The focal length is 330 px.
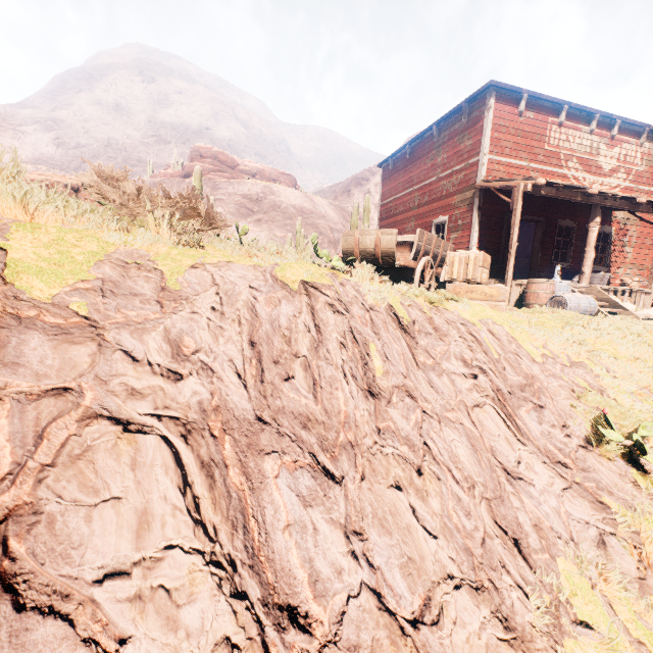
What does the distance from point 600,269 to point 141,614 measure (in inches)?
663

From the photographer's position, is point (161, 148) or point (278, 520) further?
point (161, 148)

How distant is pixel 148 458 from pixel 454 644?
181 centimetres

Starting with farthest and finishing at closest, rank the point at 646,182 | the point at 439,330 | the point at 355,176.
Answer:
the point at 355,176, the point at 646,182, the point at 439,330

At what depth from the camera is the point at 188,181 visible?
42219 millimetres

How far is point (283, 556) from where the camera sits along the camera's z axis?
1462 millimetres

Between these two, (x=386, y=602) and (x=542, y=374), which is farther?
(x=542, y=374)

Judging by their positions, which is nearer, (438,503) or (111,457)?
(111,457)

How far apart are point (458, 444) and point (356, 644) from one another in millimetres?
1658

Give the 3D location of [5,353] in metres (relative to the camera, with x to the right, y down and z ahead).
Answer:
(-1.31, 0.11, 1.33)

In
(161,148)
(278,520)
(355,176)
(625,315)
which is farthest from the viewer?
(161,148)

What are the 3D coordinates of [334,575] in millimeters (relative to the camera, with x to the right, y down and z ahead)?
(36, 1180, 1544)

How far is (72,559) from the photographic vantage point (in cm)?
101

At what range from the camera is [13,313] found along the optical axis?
149cm

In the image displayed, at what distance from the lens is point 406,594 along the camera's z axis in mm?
1701

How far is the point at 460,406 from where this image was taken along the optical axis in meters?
3.14

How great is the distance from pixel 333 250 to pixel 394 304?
3636 centimetres

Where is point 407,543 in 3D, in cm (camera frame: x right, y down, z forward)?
(48, 129, 194)

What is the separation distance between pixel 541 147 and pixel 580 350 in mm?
10098

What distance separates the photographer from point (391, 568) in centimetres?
175

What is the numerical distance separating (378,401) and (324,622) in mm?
1430

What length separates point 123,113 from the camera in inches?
2945

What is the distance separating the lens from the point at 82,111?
70.9 m
